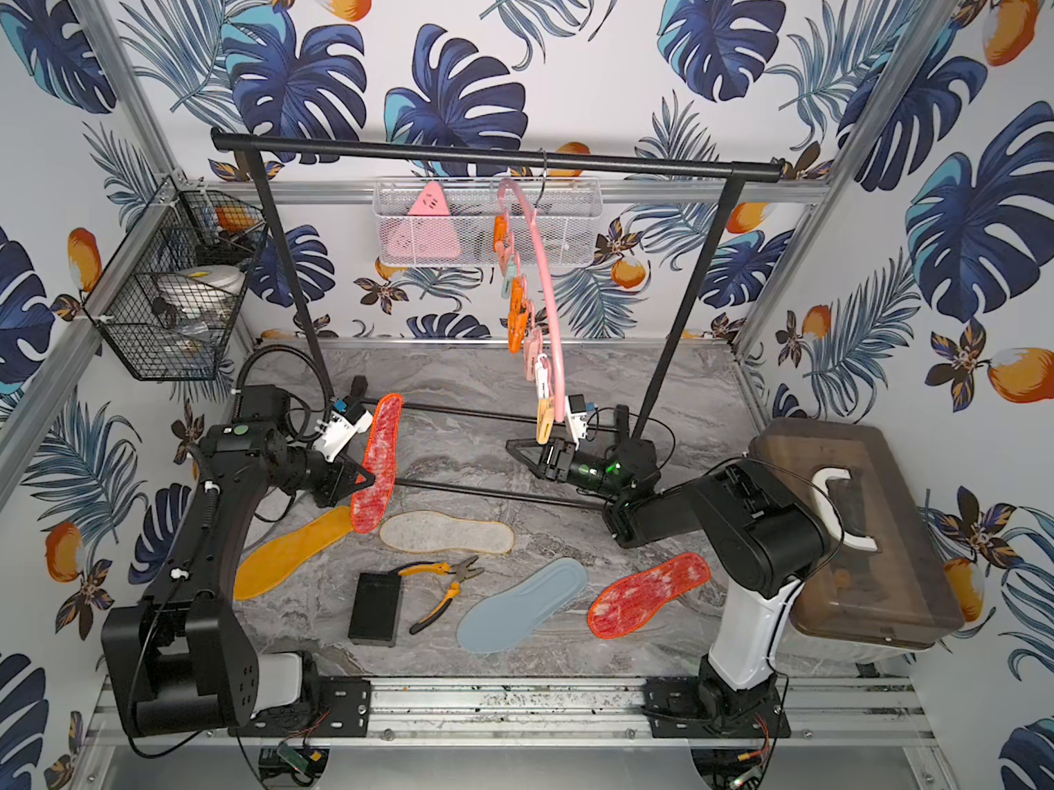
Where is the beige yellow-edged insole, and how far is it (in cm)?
(412, 532), 93.0 cm
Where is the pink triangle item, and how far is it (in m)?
(423, 234), 0.897 m
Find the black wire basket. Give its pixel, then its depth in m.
(163, 300), 0.857 m
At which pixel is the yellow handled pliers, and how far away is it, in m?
(464, 569), 0.884 m
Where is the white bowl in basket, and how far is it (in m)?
(205, 292), 0.813 m
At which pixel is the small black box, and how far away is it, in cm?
(373, 620), 80.8 cm
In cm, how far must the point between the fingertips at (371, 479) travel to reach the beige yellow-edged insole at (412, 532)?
17.7
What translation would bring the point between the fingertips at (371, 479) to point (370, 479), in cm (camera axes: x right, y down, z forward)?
-0.1, -0.2, -0.8
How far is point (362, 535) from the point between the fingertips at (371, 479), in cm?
17.9
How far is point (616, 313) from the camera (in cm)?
122.7
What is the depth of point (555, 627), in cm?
84.0
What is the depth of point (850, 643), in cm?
70.9
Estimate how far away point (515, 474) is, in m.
1.015
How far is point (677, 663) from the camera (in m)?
0.807
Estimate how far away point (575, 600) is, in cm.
86.2
